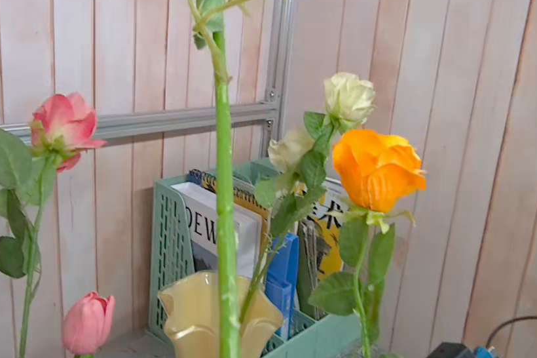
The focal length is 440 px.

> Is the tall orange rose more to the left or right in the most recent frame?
Right.
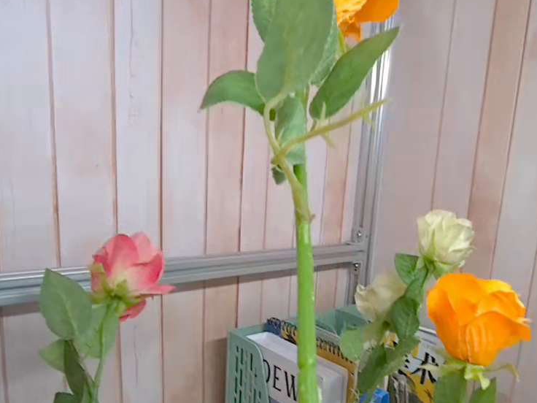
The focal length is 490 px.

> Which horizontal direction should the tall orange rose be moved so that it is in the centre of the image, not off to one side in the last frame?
Left.
